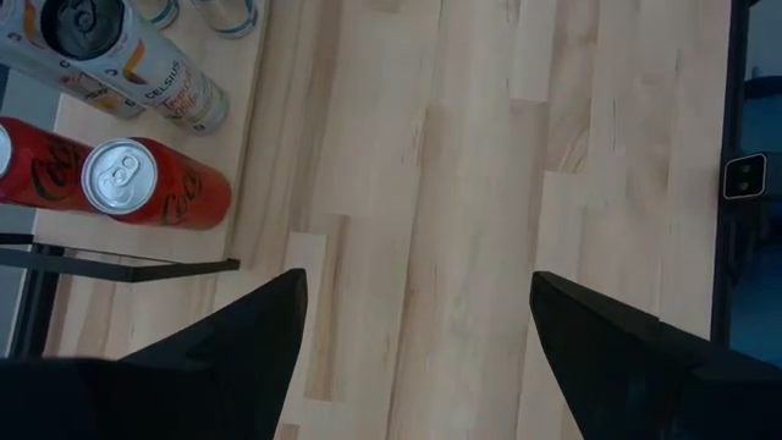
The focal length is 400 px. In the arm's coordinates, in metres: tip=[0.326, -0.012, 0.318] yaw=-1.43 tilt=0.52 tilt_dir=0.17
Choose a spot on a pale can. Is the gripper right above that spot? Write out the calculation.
Pale can: pixel (28, 55)
Spot straight below the gripper: (409, 291)
Gap right in the image ≈ -0.276 m
Gap up in the image ≈ 0.165 m
Image right, in the arm's axes = (cos(yaw), sin(yaw)) = (cos(-1.43), sin(-1.43)) = (0.140, -0.990)
Image up, in the arm's axes = (-sin(yaw), cos(yaw)) = (0.990, 0.140)
Move = gap right × image right + gap up × image up = -0.276 × (0.140, -0.990) + 0.165 × (0.990, 0.140) = (0.125, 0.296) m
New position = tip + move = (0.326, -0.012) + (0.125, 0.296) = (0.451, 0.284) m
Distance to move = √(0.125² + 0.296²) = 0.321 m
Lined up (within 0.02 m)? 0.321 ≥ 0.02, so no
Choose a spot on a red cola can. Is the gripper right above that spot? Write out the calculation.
Red cola can: pixel (148, 185)
Spot straight below the gripper: (409, 291)
Gap right in the image ≈ -0.184 m
Gap up in the image ≈ 0.071 m
Image right, in the arm's axes = (cos(yaw), sin(yaw)) = (cos(-1.43), sin(-1.43)) = (0.140, -0.990)
Image up, in the arm's axes = (-sin(yaw), cos(yaw)) = (0.990, 0.140)
Move = gap right × image right + gap up × image up = -0.184 × (0.140, -0.990) + 0.071 × (0.990, 0.140) = (0.045, 0.192) m
New position = tip + move = (0.326, -0.012) + (0.045, 0.192) = (0.371, 0.180) m
Distance to move = √(0.045² + 0.192²) = 0.197 m
Lined up (within 0.02 m)? 0.197 ≥ 0.02, so no
